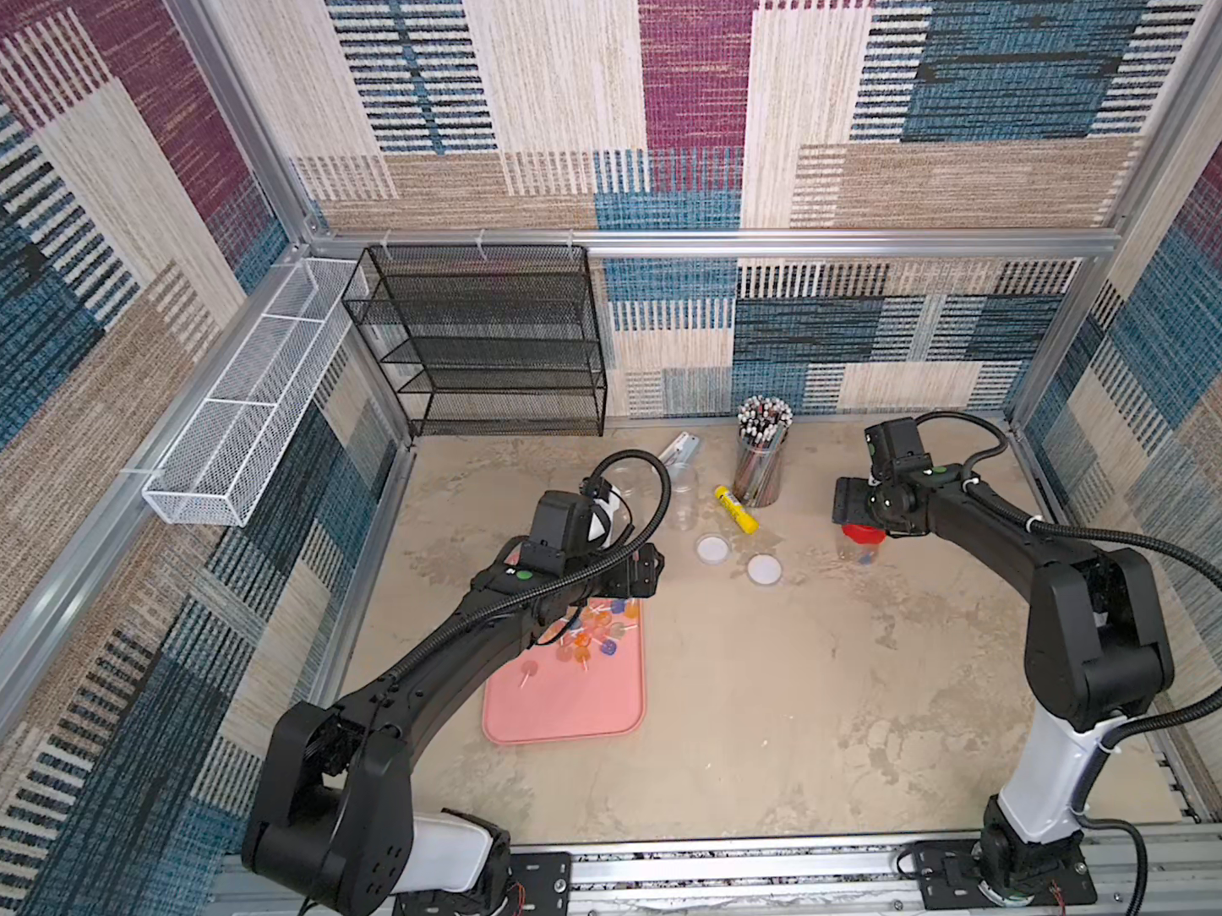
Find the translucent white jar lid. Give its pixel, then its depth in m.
(713, 550), 1.046 m
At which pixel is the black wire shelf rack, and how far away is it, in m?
(472, 340), 1.126 m
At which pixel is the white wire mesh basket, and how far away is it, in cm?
(212, 475), 71.2 cm
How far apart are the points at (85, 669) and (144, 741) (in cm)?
11.5
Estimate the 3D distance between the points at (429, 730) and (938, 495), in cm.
53.0
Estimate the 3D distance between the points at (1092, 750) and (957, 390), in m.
0.807
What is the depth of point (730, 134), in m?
0.860
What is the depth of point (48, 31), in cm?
57.5
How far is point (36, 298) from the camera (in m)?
0.563
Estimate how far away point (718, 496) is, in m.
1.102
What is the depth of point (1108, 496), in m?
1.025
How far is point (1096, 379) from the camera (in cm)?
104.2
